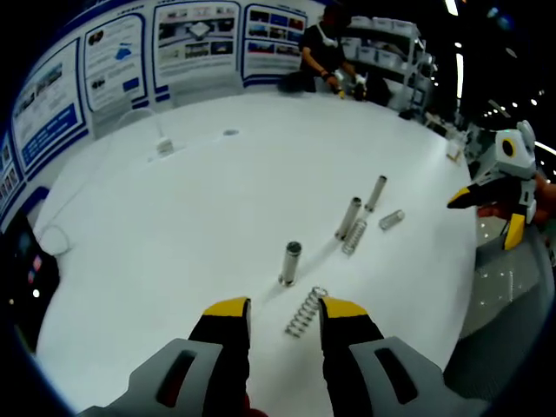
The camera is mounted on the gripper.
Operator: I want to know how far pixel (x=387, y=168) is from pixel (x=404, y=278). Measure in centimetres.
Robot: 27.2 centimetres
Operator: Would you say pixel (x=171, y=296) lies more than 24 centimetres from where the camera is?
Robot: No.
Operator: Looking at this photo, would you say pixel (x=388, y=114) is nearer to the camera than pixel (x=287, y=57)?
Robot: Yes.
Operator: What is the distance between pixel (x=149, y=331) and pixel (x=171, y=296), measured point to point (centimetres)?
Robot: They're about 4.6 centimetres apart.
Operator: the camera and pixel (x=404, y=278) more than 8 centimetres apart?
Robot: Yes.
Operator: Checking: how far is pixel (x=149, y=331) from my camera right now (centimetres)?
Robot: 11.4 centimetres, roughly.
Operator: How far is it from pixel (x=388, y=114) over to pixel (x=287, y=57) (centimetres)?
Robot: The distance is about 174.4 centimetres.
